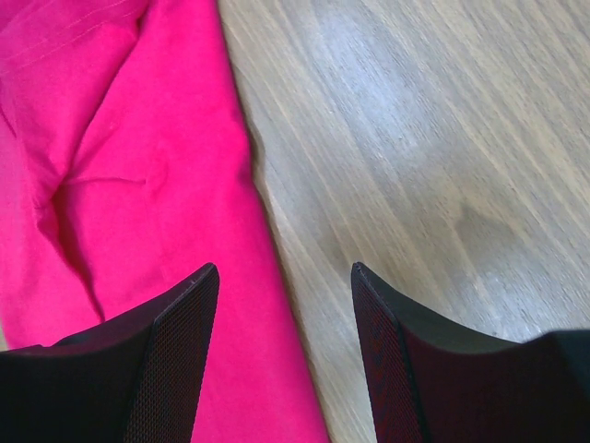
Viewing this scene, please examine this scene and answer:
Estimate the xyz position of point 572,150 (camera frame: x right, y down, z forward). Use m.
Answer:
(0.123, -0.032, 0.160)

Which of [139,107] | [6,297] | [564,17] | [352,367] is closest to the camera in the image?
[564,17]

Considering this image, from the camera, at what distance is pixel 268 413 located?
224 mm

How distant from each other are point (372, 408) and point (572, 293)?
0.12 metres

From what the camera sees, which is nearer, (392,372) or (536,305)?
(392,372)

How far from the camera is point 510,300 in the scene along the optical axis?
175 mm

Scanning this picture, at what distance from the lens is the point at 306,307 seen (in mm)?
213

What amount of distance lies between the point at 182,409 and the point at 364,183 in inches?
5.36

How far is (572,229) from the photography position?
16.3cm

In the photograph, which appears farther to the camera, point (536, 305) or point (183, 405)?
point (536, 305)

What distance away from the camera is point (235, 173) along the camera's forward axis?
0.21 meters

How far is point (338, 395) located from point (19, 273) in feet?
0.89

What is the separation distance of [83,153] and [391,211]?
8.26 inches

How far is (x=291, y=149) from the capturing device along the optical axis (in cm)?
20.6

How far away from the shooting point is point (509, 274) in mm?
174

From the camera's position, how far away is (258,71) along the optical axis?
0.21 meters

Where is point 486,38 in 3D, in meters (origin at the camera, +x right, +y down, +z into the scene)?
(0.088, -0.086, 0.167)

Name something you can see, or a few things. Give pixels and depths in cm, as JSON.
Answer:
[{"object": "worktop", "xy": [434, 119], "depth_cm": 17.8}]
